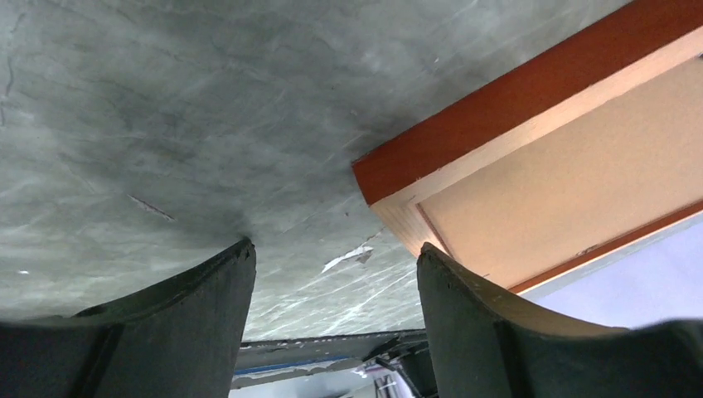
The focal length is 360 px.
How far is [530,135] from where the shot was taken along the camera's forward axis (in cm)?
11.5

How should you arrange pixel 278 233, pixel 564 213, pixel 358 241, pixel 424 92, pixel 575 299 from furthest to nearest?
1. pixel 575 299
2. pixel 564 213
3. pixel 358 241
4. pixel 278 233
5. pixel 424 92

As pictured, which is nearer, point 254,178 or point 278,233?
point 254,178

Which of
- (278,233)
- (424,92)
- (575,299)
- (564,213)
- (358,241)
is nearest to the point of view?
(424,92)

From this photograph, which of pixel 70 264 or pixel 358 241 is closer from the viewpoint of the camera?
pixel 70 264

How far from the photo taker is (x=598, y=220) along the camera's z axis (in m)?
0.271

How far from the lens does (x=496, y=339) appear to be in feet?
0.212

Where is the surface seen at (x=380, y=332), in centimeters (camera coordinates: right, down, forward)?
(3.4, 14.5, 39.7)

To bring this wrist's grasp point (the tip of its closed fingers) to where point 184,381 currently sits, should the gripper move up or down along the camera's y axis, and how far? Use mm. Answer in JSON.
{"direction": "down", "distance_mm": 24}

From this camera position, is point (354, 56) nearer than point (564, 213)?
Yes

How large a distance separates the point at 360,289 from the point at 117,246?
162 mm

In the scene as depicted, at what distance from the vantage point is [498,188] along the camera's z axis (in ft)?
0.549

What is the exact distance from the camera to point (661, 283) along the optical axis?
1.945ft

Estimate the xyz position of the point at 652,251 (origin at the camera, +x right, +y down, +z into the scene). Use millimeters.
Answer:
(520, 87, 608)

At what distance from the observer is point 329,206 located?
0.147 m

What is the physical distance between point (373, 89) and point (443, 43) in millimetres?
23

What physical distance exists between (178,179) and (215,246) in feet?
0.146

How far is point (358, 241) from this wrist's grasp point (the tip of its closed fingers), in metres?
0.037

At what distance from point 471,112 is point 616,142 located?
0.102 metres

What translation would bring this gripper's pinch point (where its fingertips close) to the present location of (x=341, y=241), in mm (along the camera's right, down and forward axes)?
(2, 3, 29)

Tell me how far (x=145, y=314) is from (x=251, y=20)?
0.209ft

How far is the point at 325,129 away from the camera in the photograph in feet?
0.360

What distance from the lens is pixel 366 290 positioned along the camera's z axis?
258mm

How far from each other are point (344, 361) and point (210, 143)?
42.3 cm

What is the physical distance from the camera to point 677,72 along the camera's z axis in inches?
5.33

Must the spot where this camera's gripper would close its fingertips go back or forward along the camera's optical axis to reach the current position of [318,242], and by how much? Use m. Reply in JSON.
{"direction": "forward", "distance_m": 0.022}

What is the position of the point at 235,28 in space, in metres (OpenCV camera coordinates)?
(-0.024, -0.037, 0.076)
